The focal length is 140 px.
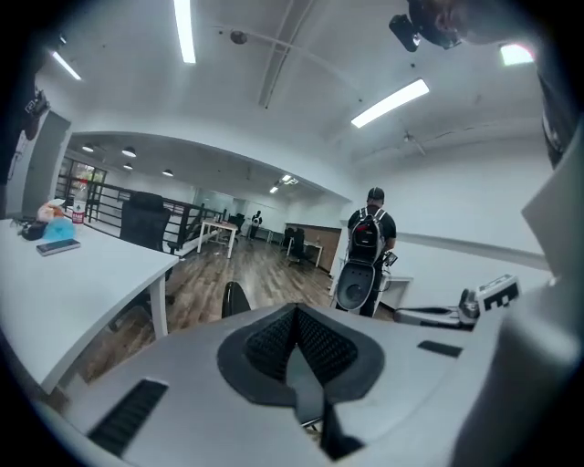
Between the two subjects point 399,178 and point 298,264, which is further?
point 298,264

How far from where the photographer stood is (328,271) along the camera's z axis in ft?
13.72

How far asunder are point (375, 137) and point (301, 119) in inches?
66.85

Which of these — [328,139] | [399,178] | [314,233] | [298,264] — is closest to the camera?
[399,178]

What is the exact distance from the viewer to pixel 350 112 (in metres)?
2.06

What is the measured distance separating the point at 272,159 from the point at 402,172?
2845 mm

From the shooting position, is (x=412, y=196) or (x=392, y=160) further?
(x=392, y=160)

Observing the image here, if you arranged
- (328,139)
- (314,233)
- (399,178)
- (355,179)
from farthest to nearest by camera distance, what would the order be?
(314,233)
(355,179)
(328,139)
(399,178)

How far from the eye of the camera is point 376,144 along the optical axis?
2527 mm

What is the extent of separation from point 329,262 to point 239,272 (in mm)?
2783

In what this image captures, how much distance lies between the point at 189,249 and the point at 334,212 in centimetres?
424.4

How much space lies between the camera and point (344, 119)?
7.545 ft

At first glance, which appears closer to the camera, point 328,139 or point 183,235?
point 183,235

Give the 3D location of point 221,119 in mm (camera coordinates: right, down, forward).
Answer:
(-1516, -2427, 2161)

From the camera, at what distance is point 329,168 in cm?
319.1

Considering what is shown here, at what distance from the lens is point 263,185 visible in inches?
223.50

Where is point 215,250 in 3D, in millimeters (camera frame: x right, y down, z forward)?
(-2153, 421, 3481)

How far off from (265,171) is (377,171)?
4247 mm

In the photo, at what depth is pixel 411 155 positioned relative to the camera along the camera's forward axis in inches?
85.48

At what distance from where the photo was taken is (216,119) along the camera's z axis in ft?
6.99

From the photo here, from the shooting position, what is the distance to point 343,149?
318.6cm

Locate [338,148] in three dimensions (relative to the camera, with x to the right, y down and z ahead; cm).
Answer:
(117.0, -231.8, 321.3)

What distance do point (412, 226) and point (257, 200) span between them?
17.531 feet
